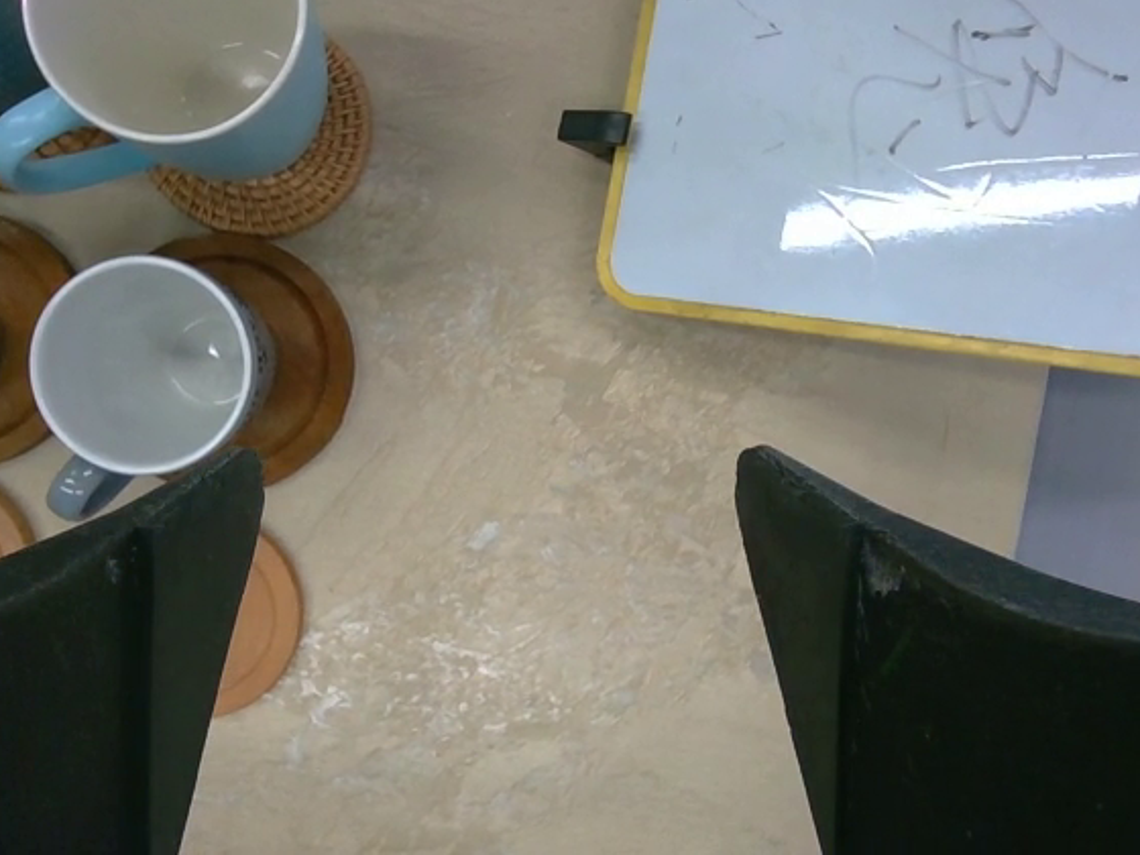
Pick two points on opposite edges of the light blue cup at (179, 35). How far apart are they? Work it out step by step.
True size: about 8.5 cm
Endpoints: (27, 35), (320, 35)
Apparent size = 320 - 27 = 293 px
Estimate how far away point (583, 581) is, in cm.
35.9
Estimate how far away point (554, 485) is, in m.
0.357
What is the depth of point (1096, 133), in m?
0.253
